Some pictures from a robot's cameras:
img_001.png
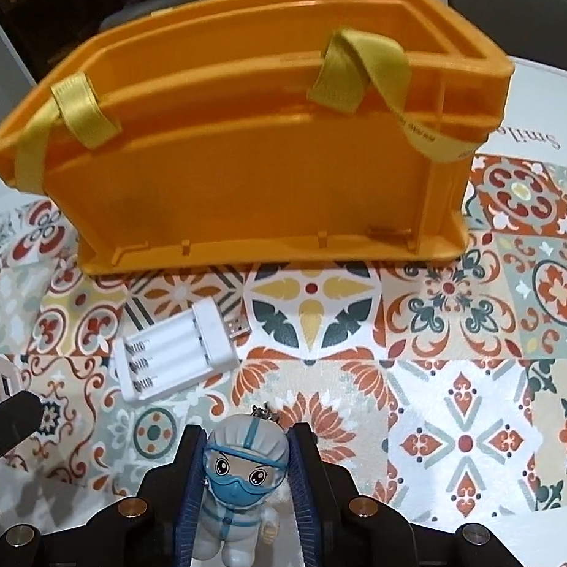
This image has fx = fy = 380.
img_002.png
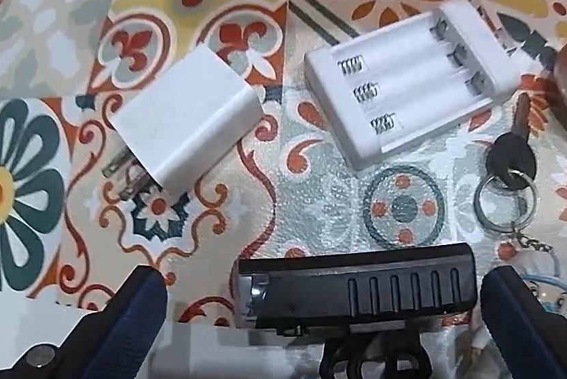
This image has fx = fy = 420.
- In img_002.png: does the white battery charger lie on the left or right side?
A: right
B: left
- A
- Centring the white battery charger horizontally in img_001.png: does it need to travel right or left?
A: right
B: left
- A
